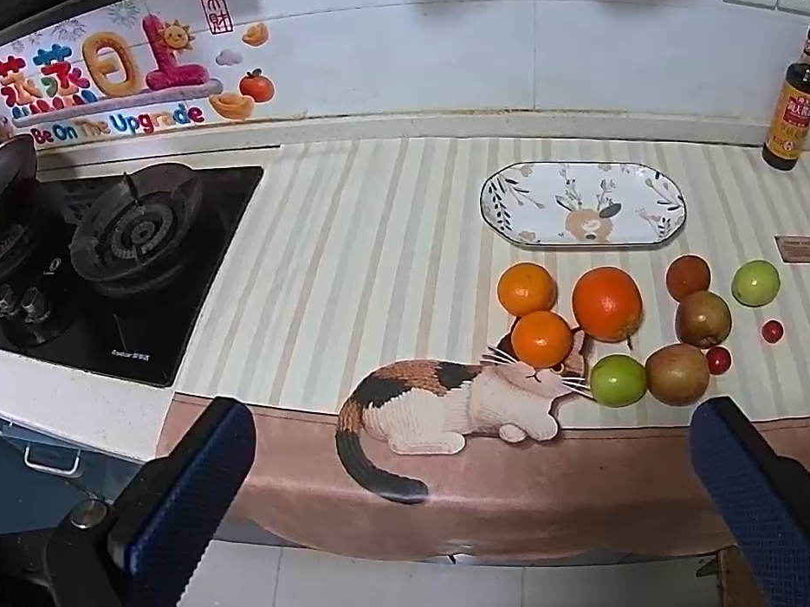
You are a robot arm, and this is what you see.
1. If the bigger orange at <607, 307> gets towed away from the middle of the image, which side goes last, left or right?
Left
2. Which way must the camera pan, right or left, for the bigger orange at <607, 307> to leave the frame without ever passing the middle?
Left
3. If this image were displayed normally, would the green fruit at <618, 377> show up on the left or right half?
Right
